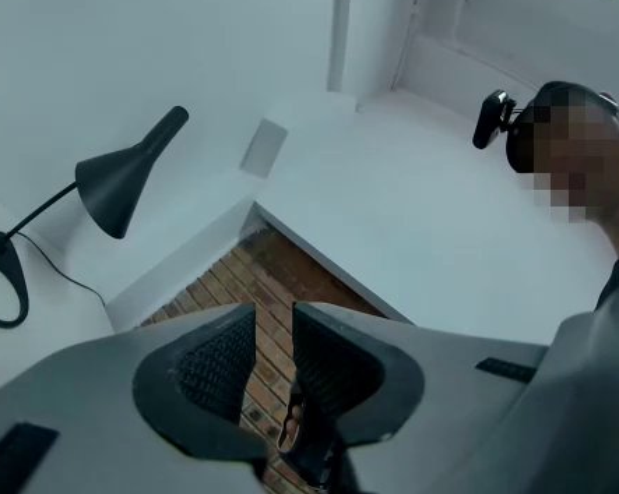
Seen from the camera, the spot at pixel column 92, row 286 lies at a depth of 18 inches.
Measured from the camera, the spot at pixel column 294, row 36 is 20 inches away.
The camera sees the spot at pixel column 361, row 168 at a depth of 34 inches.
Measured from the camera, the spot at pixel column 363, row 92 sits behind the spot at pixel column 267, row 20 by 26 inches.
